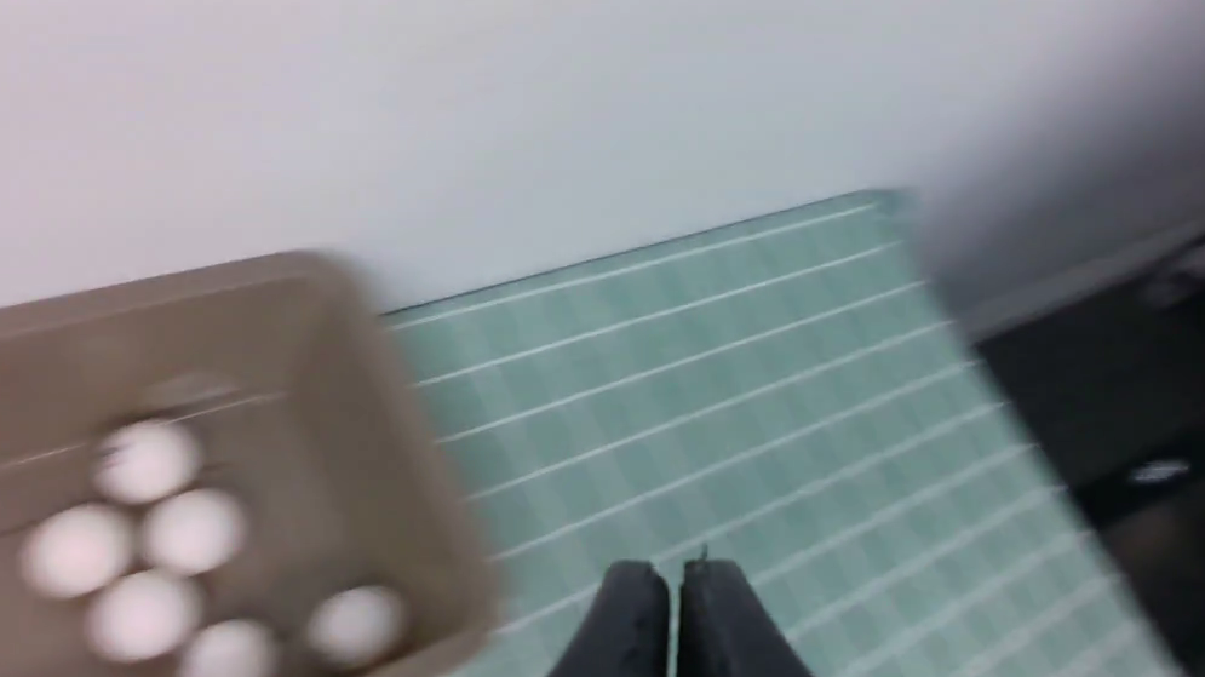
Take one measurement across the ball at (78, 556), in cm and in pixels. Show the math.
Real size ≈ 3.7 cm
Edge pixels: (62, 513), (92, 591)
Size in pixels = √((92 - 62)² + (591 - 513)²) = 84 px
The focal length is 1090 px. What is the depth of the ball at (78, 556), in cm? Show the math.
Depth = focal length · real size / size in pixels = 1090 · 3.7 / 84 = 48.0 cm
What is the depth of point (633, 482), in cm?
64.4
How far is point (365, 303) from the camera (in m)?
0.511
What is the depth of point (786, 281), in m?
0.769
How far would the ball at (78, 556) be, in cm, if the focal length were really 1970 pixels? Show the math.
Depth = focal length · real size / size in pixels = 1970 · 3.7 / 84 = 86.8 cm
